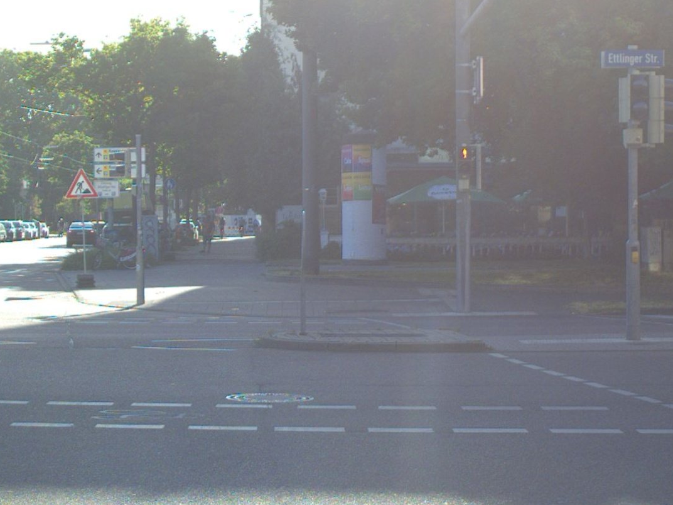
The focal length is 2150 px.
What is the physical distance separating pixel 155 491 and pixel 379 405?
5.98m

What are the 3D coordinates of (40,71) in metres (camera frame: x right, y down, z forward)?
(-10.80, -6.56, 78.33)

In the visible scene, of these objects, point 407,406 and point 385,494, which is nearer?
point 385,494

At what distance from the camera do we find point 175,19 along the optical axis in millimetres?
78197

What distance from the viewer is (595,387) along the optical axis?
20140 millimetres

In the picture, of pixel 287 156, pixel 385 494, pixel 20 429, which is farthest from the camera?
pixel 287 156

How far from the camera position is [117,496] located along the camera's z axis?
12.4 meters

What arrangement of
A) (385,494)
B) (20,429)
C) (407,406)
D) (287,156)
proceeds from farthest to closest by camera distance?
(287,156)
(407,406)
(20,429)
(385,494)

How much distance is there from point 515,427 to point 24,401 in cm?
430

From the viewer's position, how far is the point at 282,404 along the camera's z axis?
1849 cm

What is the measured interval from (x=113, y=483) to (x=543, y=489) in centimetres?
262

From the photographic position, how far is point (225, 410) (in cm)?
1802

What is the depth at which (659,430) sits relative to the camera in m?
16.7

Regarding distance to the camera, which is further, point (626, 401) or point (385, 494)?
point (626, 401)

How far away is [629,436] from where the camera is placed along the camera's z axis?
643 inches

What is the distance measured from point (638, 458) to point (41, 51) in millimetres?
65913

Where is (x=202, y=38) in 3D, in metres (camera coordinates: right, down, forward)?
(-4.76, -7.54, 76.13)

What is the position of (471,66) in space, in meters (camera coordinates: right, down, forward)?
(2.90, -3.97, 46.35)

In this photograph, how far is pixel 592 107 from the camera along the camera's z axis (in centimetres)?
4786

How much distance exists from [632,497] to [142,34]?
211ft

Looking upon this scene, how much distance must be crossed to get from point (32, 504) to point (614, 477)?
393cm

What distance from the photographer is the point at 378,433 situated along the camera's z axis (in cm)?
1630

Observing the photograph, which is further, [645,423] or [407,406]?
[407,406]
